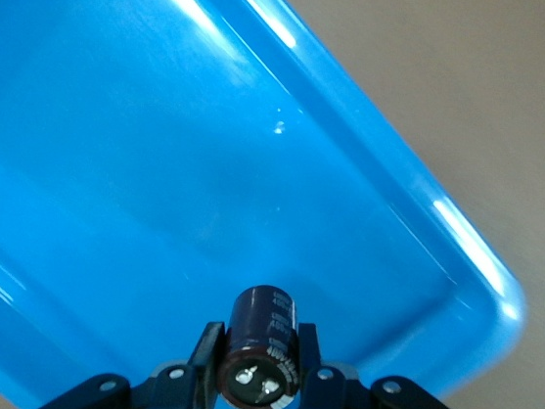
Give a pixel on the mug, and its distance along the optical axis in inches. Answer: The camera can't see the mug from here.
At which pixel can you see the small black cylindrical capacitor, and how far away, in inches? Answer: <257, 347>, 5 inches
